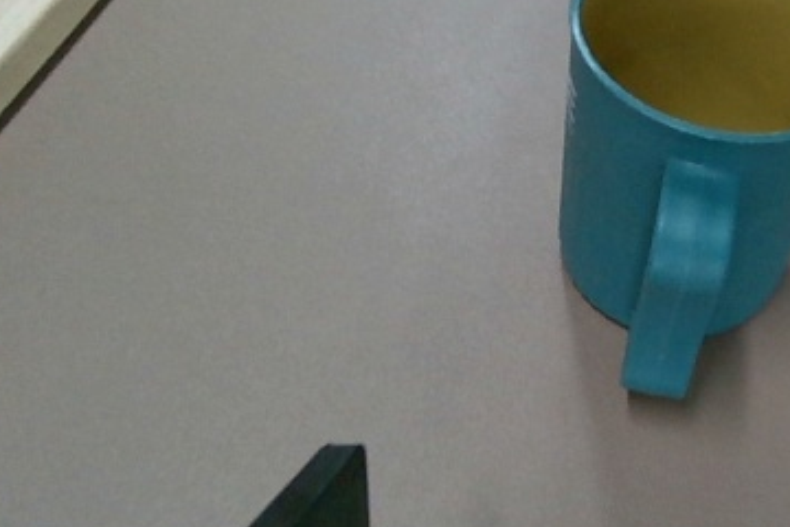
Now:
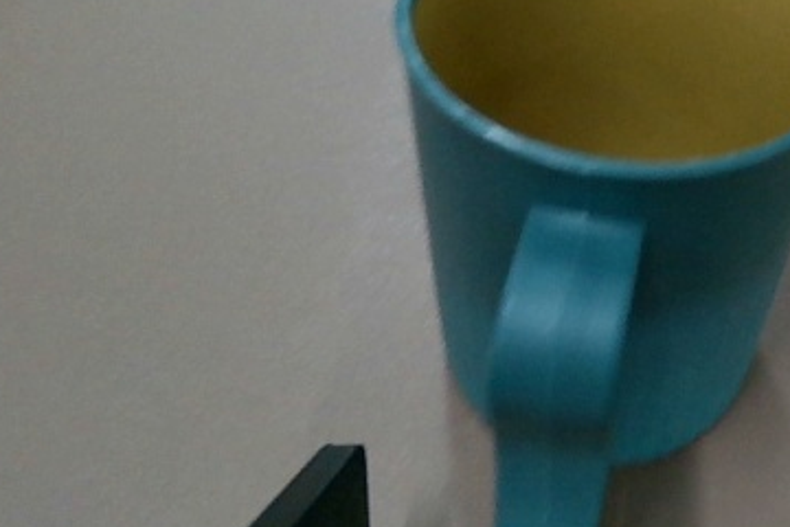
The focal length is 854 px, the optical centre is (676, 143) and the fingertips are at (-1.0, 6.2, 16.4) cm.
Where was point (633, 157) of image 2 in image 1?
[725, 126]
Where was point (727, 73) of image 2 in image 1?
[775, 60]
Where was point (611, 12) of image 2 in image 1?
[695, 11]
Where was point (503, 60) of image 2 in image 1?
[618, 45]
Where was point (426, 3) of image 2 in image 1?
[586, 6]
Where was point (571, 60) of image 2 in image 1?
[662, 44]
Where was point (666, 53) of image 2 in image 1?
[731, 42]
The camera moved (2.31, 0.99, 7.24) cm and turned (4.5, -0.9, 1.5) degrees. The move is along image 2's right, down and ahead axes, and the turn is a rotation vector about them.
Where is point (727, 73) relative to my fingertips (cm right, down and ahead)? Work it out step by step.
Match in image 1: (775, 60)
Lens distortion: small
Without the rotation = (775, 60) rotated by (-4.5, 0.9, -1.5) degrees = (787, 125)
Parallax in x = 787 - 727 = 60 px
Pixels from centre = 787 - 676 = 111 px
Depth = (focal length * move right - pixels from centre * move ahead) / parallax = (854 * 2.31 - 111 * 7.24) / 60 = (1972.74 - 803.64) / 60 = 1169.1 / 60 = 19.5 cm
Right of the camera = (x - centre x) * depth / focal length = (727 - 676) * 19.5 / 854 = 1.2 cm
Down from the camera = (y - centre y) * depth / focal length = (73 - 143) * 19.5 / 854 = -1.6 cm
From the fingertips = (right, down, depth) - fingertips = (1.2, -1.6, 19.5) - (-1.0, 6.2, 16.4) = (2.2, -7.8, 3.1) cm
Between the fingers? no
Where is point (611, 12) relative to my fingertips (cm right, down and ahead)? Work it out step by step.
Match in image 1: (695, 11)
Lens distortion: small
Without the rotation = (695, 11) rotated by (-4.5, 0.9, -1.5) degrees = (706, 78)
Parallax in x = 706 - 611 = 95 px
Pixels from centre = 706 - 676 = 30 px
Depth = (focal length * move right - pixels from centre * move ahead) / parallax = (854 * 2.31 - 30 * 7.24) / 95 = (1972.74 - 217.2) / 95 = 1755.54 / 95 = 18.5 cm
Right of the camera = (x - centre x) * depth / focal length = (611 - 676) * 18.5 / 854 = -1.4 cm
Down from the camera = (y - centre y) * depth / focal length = (12 - 143) * 18.5 / 854 = -2.8 cm
From the fingertips = (right, down, depth) - fingertips = (-1.4, -2.8, 18.5) - (-1.0, 6.2, 16.4) = (-0.4, -9.0, 2.1) cm
Between the fingers? no
